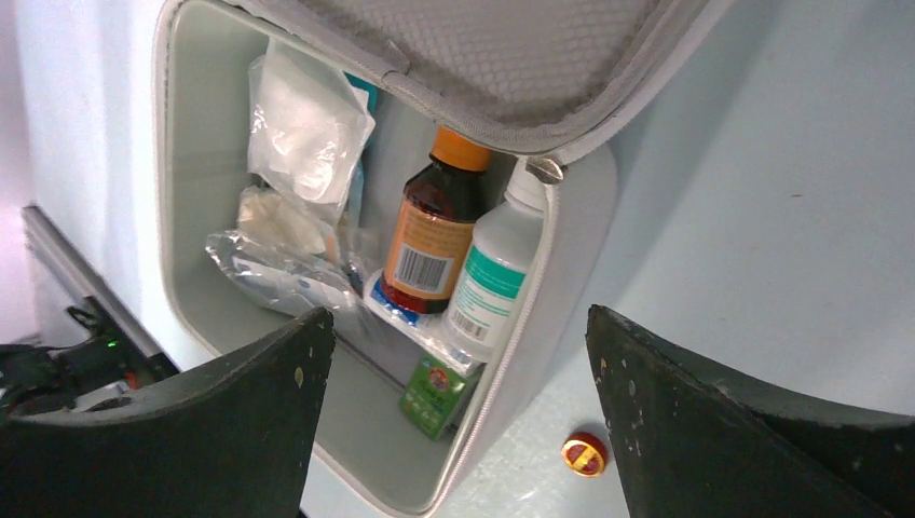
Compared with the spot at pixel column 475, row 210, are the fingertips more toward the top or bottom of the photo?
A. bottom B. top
A
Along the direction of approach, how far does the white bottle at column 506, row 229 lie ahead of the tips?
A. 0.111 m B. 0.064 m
B
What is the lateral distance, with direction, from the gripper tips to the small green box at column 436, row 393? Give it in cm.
left 1.5 cm
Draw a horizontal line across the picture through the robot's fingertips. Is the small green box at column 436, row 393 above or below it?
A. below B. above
A
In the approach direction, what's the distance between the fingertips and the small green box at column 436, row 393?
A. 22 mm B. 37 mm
B
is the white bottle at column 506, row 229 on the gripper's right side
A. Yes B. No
A
